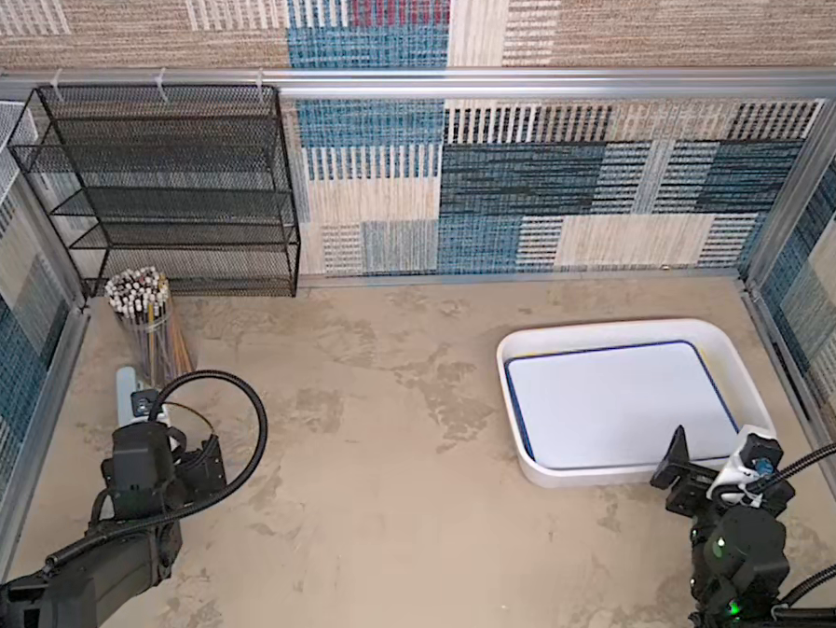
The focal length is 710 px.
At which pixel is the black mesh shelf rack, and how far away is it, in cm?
(192, 185), 111.5 cm
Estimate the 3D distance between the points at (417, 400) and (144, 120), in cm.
57.3
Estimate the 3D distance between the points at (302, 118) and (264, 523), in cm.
57.8
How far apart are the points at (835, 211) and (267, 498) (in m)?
0.933
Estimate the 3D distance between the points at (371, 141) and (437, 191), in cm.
14.1
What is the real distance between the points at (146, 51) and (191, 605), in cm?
71.9
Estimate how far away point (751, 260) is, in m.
1.247
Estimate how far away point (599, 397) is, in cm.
103.9
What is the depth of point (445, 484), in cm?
97.3
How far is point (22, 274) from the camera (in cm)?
111.4
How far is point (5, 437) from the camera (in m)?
1.046
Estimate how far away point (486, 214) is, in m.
1.181
